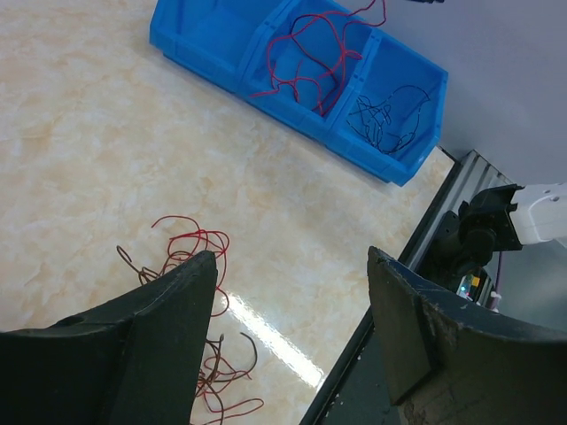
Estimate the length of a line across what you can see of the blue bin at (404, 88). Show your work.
Physical size ≈ 15.1 cm
Edges: (352, 92), (440, 131)
Apparent size = √((440 - 352)² + (131 - 92)²) = 96 px
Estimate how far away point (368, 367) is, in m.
0.423
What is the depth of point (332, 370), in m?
0.410
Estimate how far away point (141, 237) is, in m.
0.404
